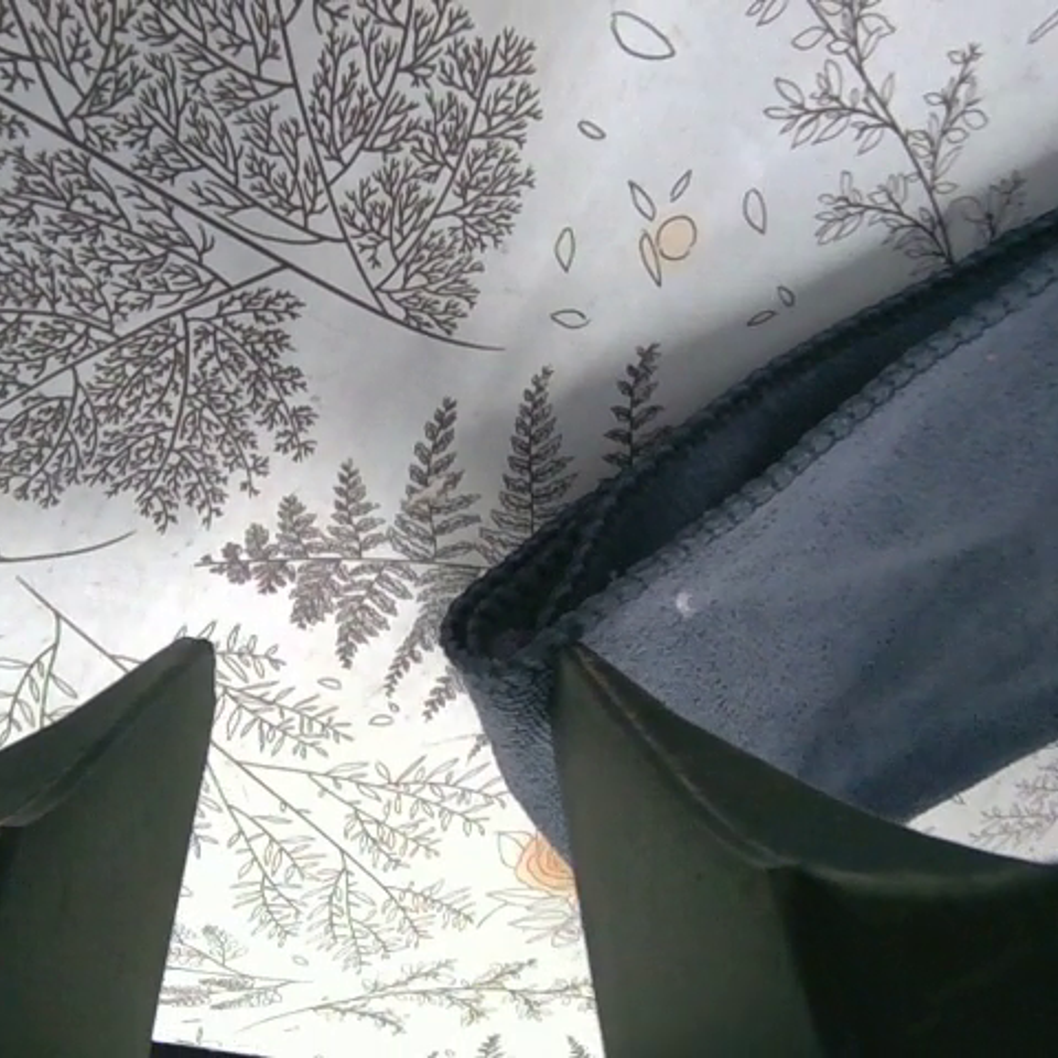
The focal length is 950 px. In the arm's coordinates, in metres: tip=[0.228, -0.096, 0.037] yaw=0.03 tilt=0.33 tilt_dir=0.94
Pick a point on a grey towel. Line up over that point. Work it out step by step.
Grey towel: pixel (979, 519)
Spot straight below the gripper: (343, 535)
Gap right in the image ≈ 0.129 m
Gap up in the image ≈ -0.005 m
Image right, in the arm's axes = (cos(yaw), sin(yaw)) = (cos(0.03), sin(0.03)) = (1.000, 0.030)
Image up, in the arm's axes = (-sin(yaw), cos(yaw)) = (-0.030, 1.000)
Move = gap right · image right + gap up · image up = 0.129 · (1.000, 0.030) + (-0.005) · (-0.030, 1.000) = (0.129, -0.001) m
Target = tip + move = (0.228, -0.096) + (0.129, -0.001) = (0.357, -0.097) m
Distance to move = √(0.129² + (-0.001)²) = 0.129 m
Lined up before moving (within 0.02 m)? 0.129 ≥ 0.02, so no
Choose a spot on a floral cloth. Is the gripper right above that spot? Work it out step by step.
Floral cloth: pixel (51, 331)
Spot straight below the gripper: (343, 535)
Gap right in the image ≈ -0.044 m
Gap up in the image ≈ 0.044 m
Image right, in the arm's axes = (cos(yaw), sin(yaw)) = (cos(0.03), sin(0.03)) = (1.000, 0.030)
Image up, in the arm's axes = (-sin(yaw), cos(yaw)) = (-0.030, 1.000)
Move = gap right · image right + gap up · image up = -0.044 · (1.000, 0.030) + 0.044 · (-0.030, 1.000) = (-0.045, 0.043) m
Target = tip + move = (0.228, -0.096) + (-0.045, 0.043) = (0.183, -0.053) m
Distance to move = √((-0.045)² + 0.043²) = 0.062 m
Lined up (within 0.02 m)? 0.062 ≥ 0.02, so no
